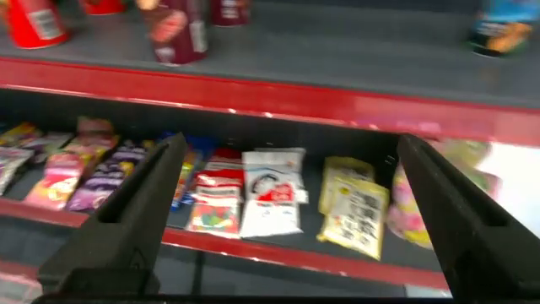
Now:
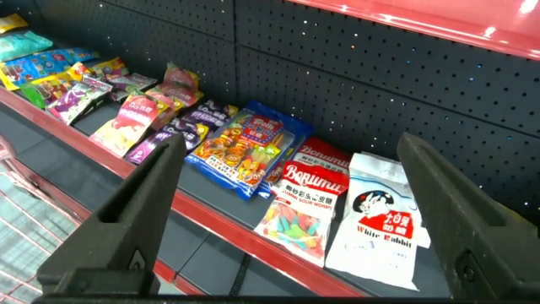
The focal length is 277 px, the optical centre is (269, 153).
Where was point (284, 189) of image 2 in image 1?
[200, 193]
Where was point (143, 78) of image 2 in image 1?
[58, 135]
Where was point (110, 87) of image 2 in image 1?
[32, 152]
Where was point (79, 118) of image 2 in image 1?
[10, 187]
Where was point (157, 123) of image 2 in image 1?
[86, 172]
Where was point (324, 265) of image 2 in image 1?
[241, 236]
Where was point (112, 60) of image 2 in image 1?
[20, 125]
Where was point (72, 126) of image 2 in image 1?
[3, 196]
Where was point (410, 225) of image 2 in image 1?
[290, 192]
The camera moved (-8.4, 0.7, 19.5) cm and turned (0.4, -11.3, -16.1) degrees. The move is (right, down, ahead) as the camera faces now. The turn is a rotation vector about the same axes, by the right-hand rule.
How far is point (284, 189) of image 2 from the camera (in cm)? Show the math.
Match in image 1: (200, 193)
Lens distortion: small
With the camera's turn undone = (200, 193) rotated by (-0.4, 11.3, 16.1) degrees = (247, 181)
Disparity in x = 247 - 284 = -37 px
Pixels from centre = 247 - 269 = -22 px
Depth = (focal length * move right - pixels from centre * move ahead) / disparity = (277 * (-8.4) - (-22) * 19.5) / (-37) = (-2326.8 - (-429)) / (-37) = -1897.8 / (-37) = 51.3 cm
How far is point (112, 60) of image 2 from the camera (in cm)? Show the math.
Match in image 1: (20, 125)
Lens distortion: small
With the camera's turn undone = (20, 125) rotated by (-0.4, 11.3, 16.1) degrees = (119, 79)
Disparity in y = 79 - 60 = 19 px
Pixels from centre = 79 - 153 = -74 px
Depth = (focal length * move down - pixels from centre * move ahead) / disparity = (277 * 0.7 - (-74) * 19.5) / 19 = (193.9 - (-1443)) / 19 = 1636.9 / 19 = 86.2 cm
